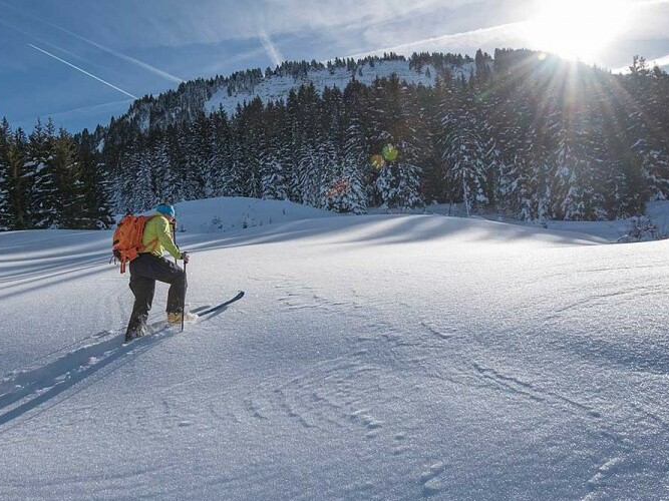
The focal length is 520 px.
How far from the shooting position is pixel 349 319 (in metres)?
5.22

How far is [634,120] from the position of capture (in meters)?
42.0

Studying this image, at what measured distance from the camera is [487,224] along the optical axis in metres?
18.4

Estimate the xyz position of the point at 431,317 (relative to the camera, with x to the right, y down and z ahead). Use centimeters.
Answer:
(84, 60, 495)

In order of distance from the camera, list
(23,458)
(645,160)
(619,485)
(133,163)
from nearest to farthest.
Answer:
(619,485), (23,458), (645,160), (133,163)

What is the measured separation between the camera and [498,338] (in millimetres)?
4264

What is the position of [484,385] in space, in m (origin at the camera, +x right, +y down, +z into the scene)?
(0.91, 0.85, 3.51)

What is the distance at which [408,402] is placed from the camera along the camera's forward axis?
133 inches

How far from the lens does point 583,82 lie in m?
39.7

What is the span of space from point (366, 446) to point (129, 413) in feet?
5.93

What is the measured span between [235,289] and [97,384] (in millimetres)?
3266

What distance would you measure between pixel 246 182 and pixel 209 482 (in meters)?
61.1

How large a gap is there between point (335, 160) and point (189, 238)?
115ft

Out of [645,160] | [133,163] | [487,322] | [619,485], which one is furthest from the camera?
[133,163]

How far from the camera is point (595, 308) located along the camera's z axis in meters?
4.67

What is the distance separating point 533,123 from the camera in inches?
1697

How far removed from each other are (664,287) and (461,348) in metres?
2.06

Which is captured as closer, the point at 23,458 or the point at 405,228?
the point at 23,458

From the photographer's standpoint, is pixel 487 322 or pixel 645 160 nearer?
pixel 487 322

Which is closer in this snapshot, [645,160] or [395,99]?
[645,160]

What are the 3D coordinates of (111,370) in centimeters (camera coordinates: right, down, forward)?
(-207, 111, 457)

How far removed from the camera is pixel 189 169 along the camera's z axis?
64.8 metres

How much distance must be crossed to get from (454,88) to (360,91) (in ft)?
52.9
